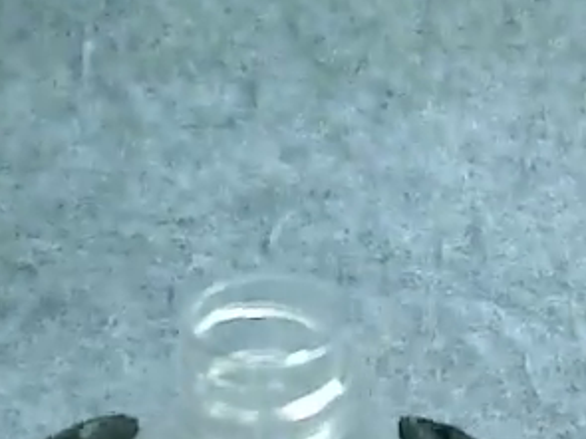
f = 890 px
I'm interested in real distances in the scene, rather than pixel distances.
Going straight from the spot at column 527, row 263 to the spot at column 24, row 165 covers 13 cm.
The camera sees the spot at column 336, row 324 at a depth of 23 cm.
The segment joining the spot at column 217, row 294 and the spot at column 56, row 167 has a length of 5 cm.
The depth of the spot at column 24, row 165 is 23 cm.
The estimated depth of the spot at column 555, row 283 from the camera is 24 cm.
